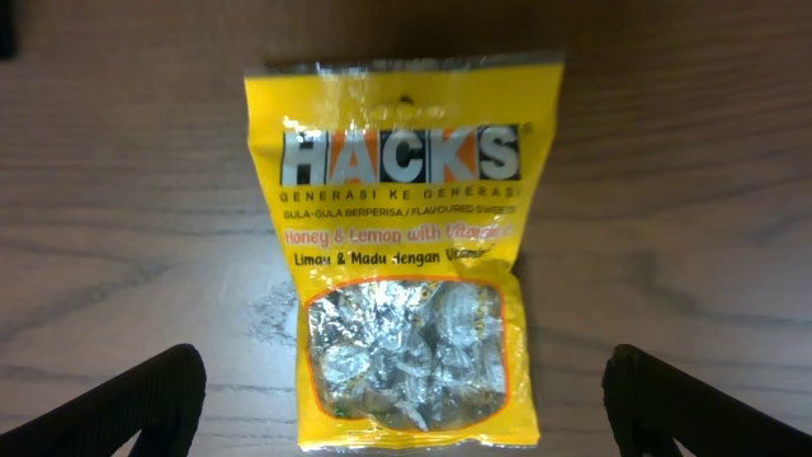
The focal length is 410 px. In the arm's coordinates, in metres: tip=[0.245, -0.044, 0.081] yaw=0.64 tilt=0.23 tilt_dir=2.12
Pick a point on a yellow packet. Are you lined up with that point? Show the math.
Yellow packet: at (399, 145)
Where the gripper would land: (399, 292)
Error right in the picture ~ 0.000 m
Error up in the picture ~ 0.052 m
Picture right, in the arm's axes = (cos(yaw), sin(yaw)) = (cos(0.64), sin(0.64)) = (0.802, 0.597)
Picture up, in the arm's axes = (-sin(yaw), cos(yaw)) = (-0.597, 0.802)
Move = error right * picture right + error up * picture up = 0.000 * (0.802, 0.597) + 0.052 * (-0.597, 0.802) = (-0.031, 0.042) m
Goal = tip + move = (0.245, -0.044) + (-0.031, 0.042) = (0.214, -0.002) m
Distance to move = sqrt((-0.031)**2 + 0.042**2) = 0.052 m
Lined up (within 0.02 m)? 0.052 >= 0.02, so no
